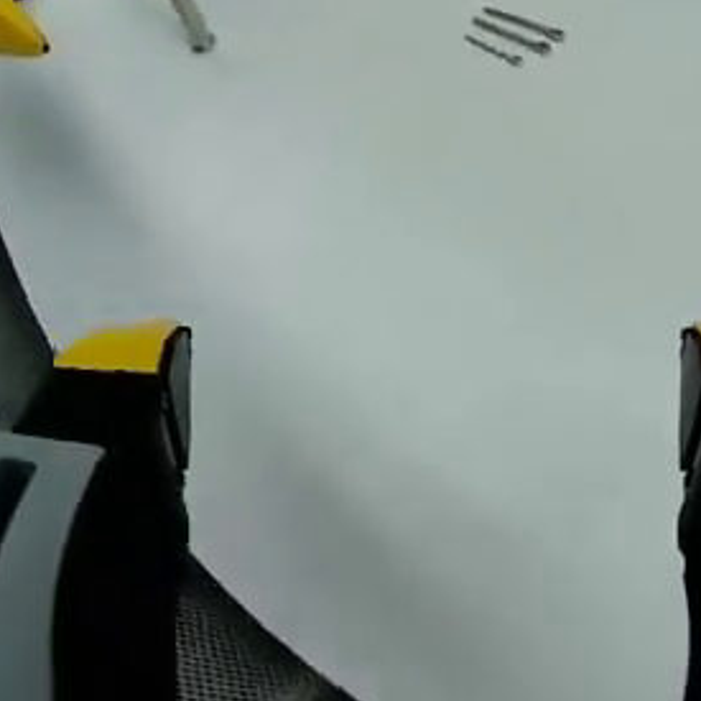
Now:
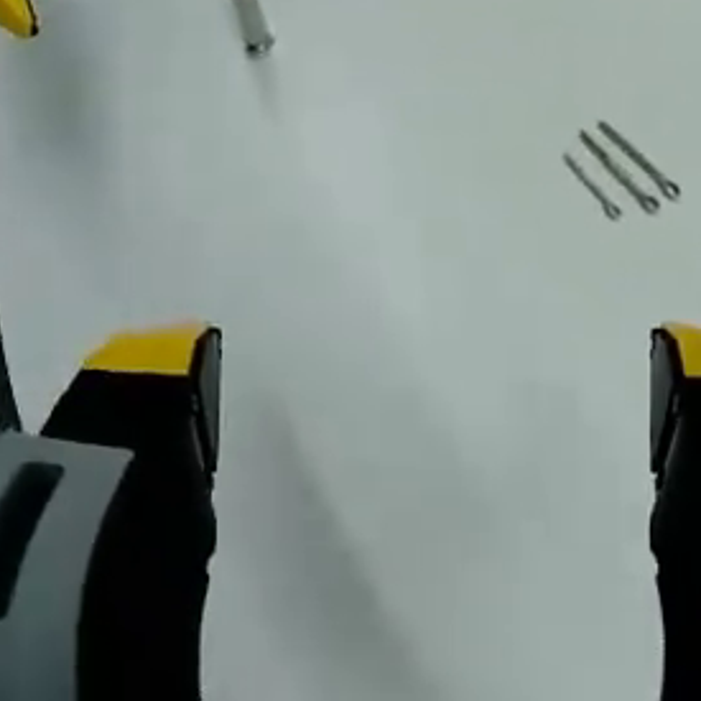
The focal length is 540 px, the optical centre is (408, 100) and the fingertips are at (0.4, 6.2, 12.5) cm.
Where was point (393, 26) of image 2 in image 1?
[303, 2]
